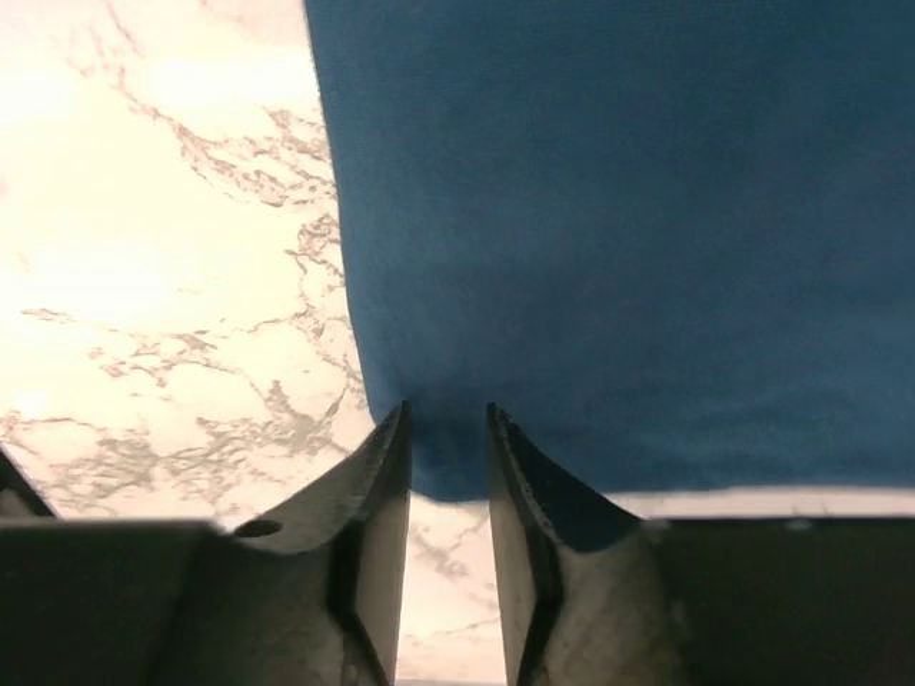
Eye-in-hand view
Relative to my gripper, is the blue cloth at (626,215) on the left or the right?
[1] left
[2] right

[2]

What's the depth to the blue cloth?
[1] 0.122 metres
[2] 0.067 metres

[1]

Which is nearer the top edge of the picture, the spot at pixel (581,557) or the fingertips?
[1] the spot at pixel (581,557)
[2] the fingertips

[2]

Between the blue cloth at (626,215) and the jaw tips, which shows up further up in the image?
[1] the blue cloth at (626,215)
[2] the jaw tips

[1]

